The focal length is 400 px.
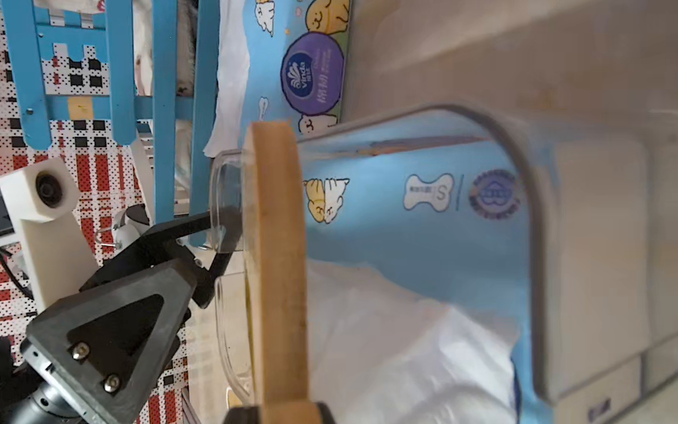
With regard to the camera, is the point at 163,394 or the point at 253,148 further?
the point at 163,394

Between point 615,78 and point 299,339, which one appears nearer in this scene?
point 299,339

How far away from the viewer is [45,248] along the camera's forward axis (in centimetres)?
20.8

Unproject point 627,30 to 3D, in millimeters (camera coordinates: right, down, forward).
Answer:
(99, -60, 157)

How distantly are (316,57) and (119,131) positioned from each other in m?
0.210

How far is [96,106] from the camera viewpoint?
1.081 feet

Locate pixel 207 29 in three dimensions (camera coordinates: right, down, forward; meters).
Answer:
(-0.123, -0.158, 0.351)

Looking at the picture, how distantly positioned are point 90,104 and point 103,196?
47.1cm

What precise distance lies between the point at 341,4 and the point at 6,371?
0.308m

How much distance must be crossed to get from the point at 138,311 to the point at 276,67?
164 millimetres

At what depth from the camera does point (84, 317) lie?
17.3cm

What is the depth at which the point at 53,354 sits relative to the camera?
0.562ft

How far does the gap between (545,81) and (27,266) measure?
27.4 cm

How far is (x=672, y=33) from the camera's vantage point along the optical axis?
148 mm

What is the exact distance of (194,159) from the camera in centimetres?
40.8

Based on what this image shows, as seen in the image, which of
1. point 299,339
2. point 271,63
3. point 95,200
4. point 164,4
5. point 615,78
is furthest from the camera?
point 95,200

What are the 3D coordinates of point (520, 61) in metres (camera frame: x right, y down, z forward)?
(0.077, -0.061, 0.188)

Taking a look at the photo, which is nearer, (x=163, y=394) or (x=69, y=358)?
(x=69, y=358)

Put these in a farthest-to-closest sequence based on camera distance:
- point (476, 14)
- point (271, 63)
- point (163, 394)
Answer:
1. point (163, 394)
2. point (271, 63)
3. point (476, 14)

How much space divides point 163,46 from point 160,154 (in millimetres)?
100

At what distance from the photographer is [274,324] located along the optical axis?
71 mm

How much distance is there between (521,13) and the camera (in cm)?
18.6

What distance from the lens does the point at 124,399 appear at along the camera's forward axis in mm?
183
